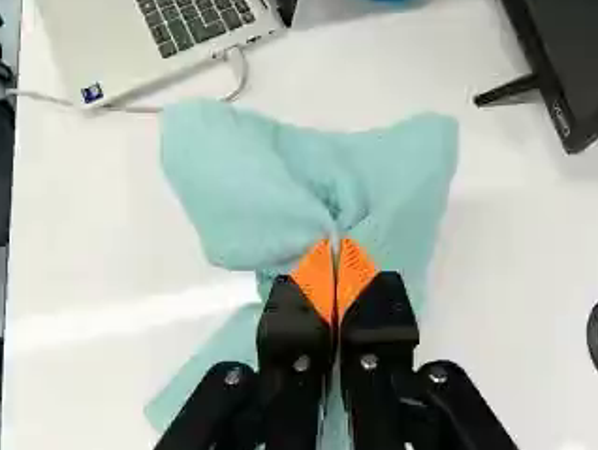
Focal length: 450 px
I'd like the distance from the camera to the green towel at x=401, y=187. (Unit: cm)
21 centimeters

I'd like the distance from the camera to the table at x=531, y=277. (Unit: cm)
37 centimeters

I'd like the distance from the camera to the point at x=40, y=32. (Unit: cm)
48 centimeters

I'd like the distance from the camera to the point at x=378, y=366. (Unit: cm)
13 centimeters

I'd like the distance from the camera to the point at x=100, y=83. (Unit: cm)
44 centimeters

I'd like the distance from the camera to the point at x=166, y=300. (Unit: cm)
39 centimeters

